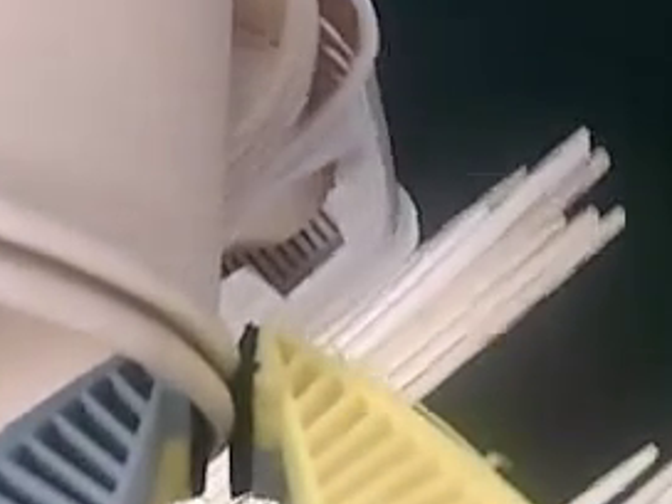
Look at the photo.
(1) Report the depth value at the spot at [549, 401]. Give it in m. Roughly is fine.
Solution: around 0.36 metres
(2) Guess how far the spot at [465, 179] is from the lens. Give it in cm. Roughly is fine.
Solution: around 38 centimetres
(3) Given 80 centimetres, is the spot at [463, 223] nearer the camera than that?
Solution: yes
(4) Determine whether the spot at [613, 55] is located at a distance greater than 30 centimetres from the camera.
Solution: yes
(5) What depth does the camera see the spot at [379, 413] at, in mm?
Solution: around 117 millimetres
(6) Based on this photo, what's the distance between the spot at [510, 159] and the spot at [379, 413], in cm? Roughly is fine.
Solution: around 27 centimetres
